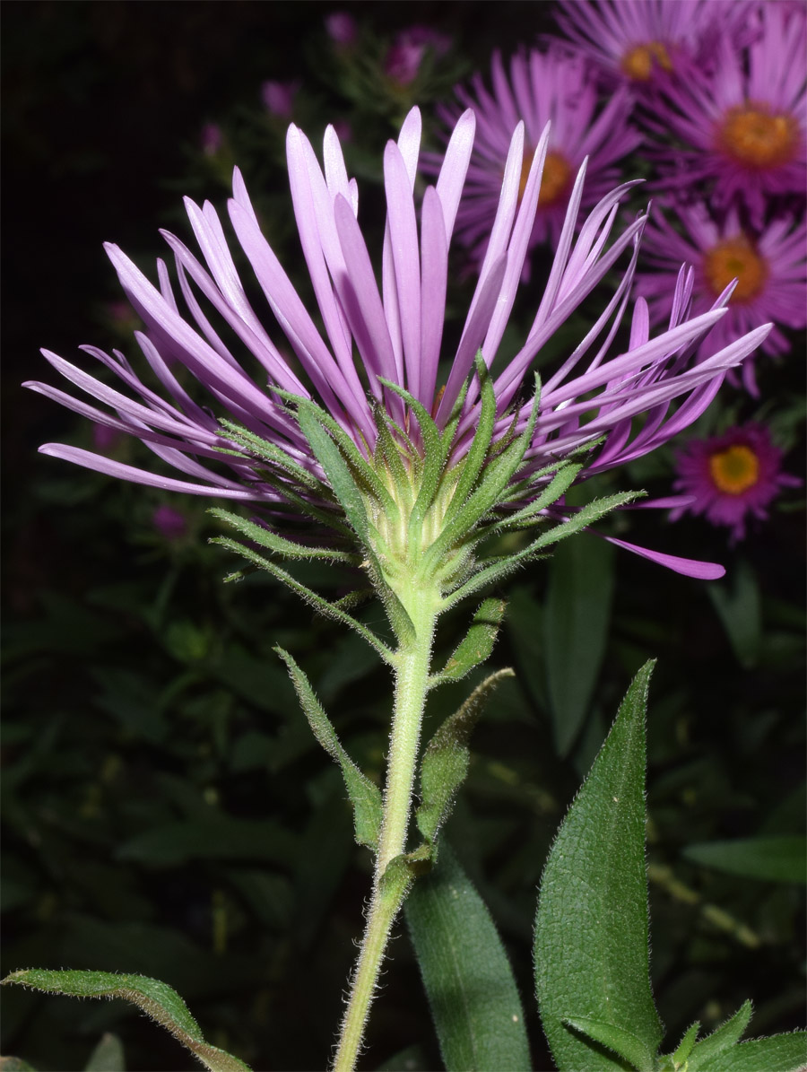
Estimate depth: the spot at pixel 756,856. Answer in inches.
From the viewpoint of this photo, the spot at pixel 756,856 is 5.0 in away.
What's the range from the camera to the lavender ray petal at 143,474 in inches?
The range from the camera to the lavender ray petal at 143,474 is 3.4 in.
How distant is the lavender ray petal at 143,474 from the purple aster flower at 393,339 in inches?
The estimated distance from the lavender ray petal at 143,474 to the purple aster flower at 393,339 is 0.6 in.
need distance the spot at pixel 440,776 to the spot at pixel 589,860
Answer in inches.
As the crow flies, the spot at pixel 440,776 to the spot at pixel 589,860 is 0.4 in.
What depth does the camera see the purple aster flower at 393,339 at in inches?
The purple aster flower at 393,339 lies at roughly 3.3 in from the camera.
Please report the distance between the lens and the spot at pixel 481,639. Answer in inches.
In camera coordinates, the spot at pixel 481,639 has a depth of 3.3 in.
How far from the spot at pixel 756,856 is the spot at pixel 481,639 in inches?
Measured in 3D, the distance from the spot at pixel 481,639 to the spot at pixel 756,856 is 2.2 in.
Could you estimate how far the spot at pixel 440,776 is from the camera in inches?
Judging by eye, the spot at pixel 440,776 is 3.2 in from the camera.
